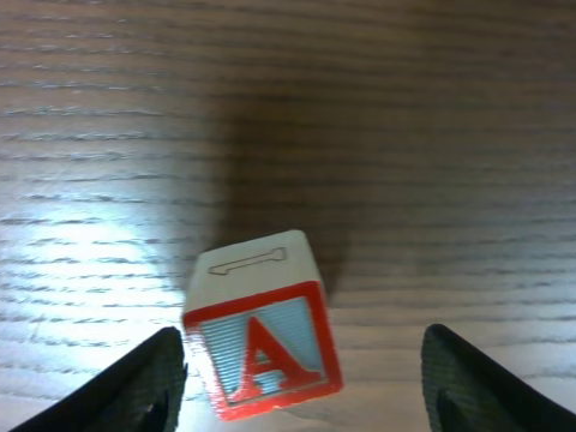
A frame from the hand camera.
To fit around the block at (265,360), the fingers should spread 3 cm.
The maximum extent of the block at (265,360) is roughly 4 cm.
